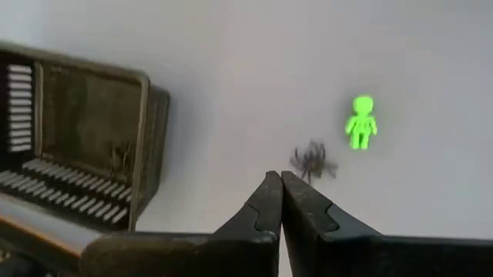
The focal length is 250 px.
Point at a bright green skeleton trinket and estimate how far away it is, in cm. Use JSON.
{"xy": [362, 123], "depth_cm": 15.9}
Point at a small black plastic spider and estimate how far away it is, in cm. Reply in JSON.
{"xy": [312, 165], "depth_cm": 18.3}
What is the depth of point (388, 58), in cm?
16.1
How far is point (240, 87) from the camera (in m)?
0.183
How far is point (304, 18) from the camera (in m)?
0.166
